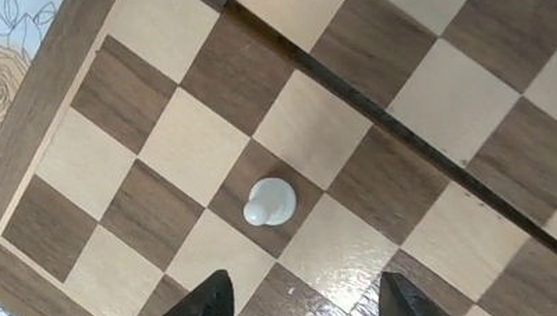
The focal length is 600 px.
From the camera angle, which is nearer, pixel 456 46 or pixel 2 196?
pixel 456 46

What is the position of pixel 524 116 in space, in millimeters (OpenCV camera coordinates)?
(75, -13, 182)

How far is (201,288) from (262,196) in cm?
7.4

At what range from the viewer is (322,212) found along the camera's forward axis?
0.660 feet

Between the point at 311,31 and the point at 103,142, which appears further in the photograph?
the point at 103,142

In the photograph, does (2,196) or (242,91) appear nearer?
(242,91)

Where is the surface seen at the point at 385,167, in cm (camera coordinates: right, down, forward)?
(3.5, 0.3, 19.4)

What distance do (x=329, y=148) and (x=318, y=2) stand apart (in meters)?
0.05

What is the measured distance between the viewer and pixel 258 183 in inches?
7.92

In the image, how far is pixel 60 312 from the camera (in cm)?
23.2

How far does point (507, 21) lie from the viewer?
0.593 feet

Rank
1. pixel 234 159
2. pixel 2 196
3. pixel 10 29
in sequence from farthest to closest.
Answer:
pixel 10 29 > pixel 2 196 > pixel 234 159

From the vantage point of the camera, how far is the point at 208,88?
0.21 m

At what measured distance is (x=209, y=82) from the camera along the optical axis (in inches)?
8.11

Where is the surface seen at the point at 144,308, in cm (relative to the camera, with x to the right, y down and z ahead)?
(-5.0, 5.6, 22.3)

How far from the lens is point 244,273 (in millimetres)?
211

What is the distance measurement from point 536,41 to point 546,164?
3.7 cm

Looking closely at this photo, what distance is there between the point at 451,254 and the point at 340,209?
39 mm

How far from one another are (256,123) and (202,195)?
0.106 ft

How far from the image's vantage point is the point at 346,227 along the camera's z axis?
20.0 centimetres

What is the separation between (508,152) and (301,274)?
7.9cm

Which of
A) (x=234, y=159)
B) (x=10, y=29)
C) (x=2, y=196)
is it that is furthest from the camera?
(x=10, y=29)

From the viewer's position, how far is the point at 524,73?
181 millimetres
